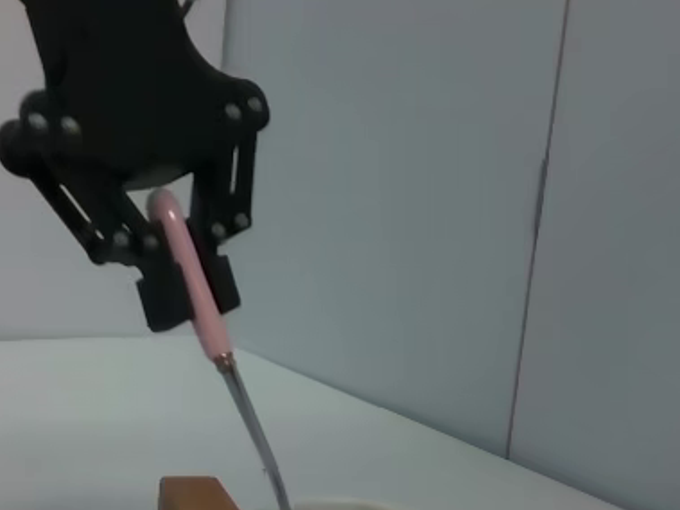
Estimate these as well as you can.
Estimate the camera's range to pixel x=424, y=126. 79.9 centimetres
How far from the camera would you say pixel x=110, y=365 is? 86.8 centimetres
Say the depth of pixel x=167, y=2. 36.5 centimetres
Tell me the distance between pixel x=576, y=282 and pixel x=74, y=457. 32.7 centimetres
I want to know how far pixel x=110, y=365 is from pixel x=167, y=2. 54.7 centimetres
what is distance of pixel x=677, y=473 to the camera 63.6 centimetres
